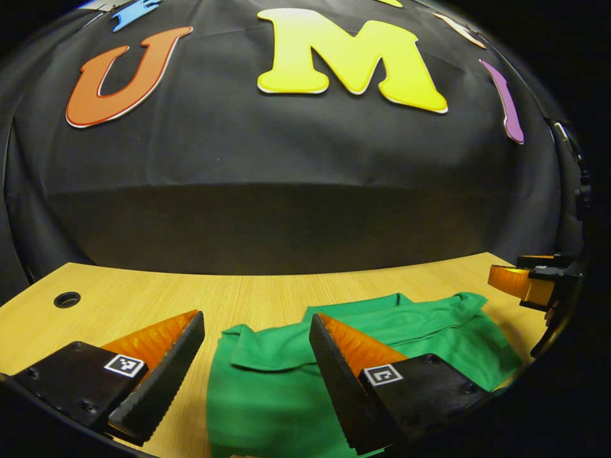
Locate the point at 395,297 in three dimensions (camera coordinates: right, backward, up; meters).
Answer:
(0.149, -0.288, -0.120)

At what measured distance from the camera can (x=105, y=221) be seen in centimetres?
23.2

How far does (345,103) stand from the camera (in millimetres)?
250

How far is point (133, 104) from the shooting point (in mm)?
183

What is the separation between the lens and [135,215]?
0.246m

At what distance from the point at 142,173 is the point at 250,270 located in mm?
253

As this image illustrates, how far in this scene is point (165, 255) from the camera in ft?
0.939

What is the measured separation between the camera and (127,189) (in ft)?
0.731

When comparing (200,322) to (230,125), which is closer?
(200,322)

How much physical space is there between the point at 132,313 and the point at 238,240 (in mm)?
218

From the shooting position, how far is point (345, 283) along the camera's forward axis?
336 millimetres

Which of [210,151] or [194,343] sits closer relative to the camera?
[194,343]

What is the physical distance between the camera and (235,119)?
0.758ft

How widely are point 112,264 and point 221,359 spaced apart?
1.084 feet

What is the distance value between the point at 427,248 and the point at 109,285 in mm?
645

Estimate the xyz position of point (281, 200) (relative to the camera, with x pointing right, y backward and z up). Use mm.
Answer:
(-33, -280, 46)

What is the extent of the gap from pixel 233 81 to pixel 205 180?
18.5 centimetres

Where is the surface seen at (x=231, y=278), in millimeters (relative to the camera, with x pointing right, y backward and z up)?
(-125, -327, -98)

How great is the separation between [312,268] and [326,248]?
4.9cm

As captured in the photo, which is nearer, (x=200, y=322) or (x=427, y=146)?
(x=200, y=322)

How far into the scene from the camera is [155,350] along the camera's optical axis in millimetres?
59

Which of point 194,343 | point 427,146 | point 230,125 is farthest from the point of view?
point 427,146

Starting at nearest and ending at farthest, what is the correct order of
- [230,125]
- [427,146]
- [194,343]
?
[194,343] < [230,125] < [427,146]
